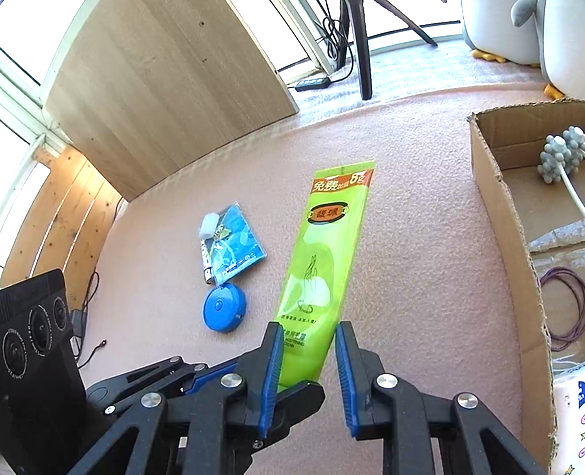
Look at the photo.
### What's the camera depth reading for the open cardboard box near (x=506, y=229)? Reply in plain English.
12.1cm.

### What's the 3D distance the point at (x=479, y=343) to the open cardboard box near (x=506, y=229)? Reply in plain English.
Somewhere around 7.5cm.

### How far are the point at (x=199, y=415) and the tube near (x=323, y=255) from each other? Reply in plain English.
That's roughly 9.9cm.

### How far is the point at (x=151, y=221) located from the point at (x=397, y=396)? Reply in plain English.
~53.3cm

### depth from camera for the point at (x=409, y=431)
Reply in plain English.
The point at (x=409, y=431) sits about 5.1cm away.

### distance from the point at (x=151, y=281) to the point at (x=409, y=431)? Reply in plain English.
41.2cm

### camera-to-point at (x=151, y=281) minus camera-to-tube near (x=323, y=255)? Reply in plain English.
Roughly 23.6cm farther from the camera.

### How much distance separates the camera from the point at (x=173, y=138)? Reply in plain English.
Looks like 46.5cm.

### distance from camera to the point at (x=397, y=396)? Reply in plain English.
Estimated at 6.5cm.

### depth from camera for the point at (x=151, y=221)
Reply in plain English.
Roughly 48.6cm from the viewpoint.

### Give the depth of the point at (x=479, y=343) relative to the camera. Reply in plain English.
Approximately 13.1cm.

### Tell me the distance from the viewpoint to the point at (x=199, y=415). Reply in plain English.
About 5.9cm.

